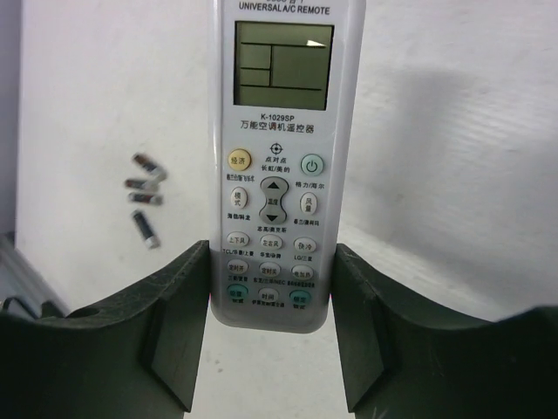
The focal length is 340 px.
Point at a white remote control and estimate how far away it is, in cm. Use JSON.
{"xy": [285, 56], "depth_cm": 10.9}
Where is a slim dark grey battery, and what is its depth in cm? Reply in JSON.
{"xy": [152, 240], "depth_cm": 32.8}
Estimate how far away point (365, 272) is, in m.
0.106
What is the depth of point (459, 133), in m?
0.175
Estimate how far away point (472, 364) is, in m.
0.048
